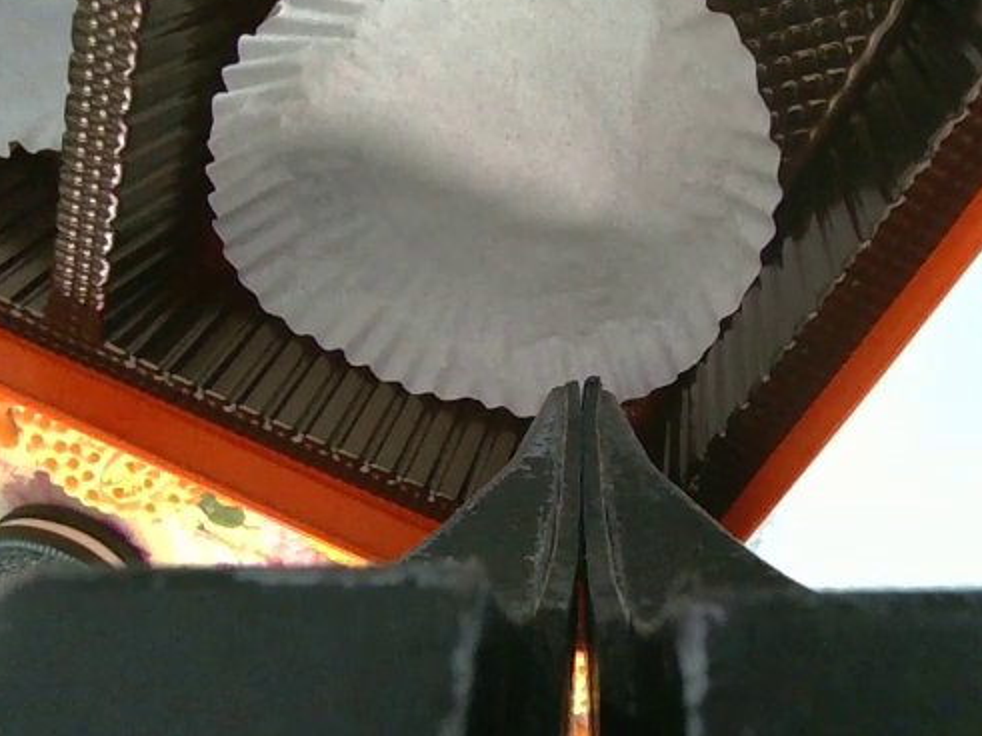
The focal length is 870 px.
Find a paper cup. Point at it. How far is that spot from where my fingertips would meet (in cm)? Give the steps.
Where the fingertips would meet: at (582, 404), depth ≈ 14.9 cm
Paper cup: at (493, 171), depth ≈ 14.8 cm
Forward = object depth - fingertip depth = 14.8 - 14.9 = -0.1 cm
Right of the fingertips ≈ -1.5 cm
Down from the fingertips ≈ -4.0 cm
Straight-line distance = √(forward² + right² + down²) = √((-0.1)² + (-1.5)² + (-4.0)²) = 4.3 cm
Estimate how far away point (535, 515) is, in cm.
9.0
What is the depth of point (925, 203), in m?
0.109
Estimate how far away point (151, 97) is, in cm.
12.6
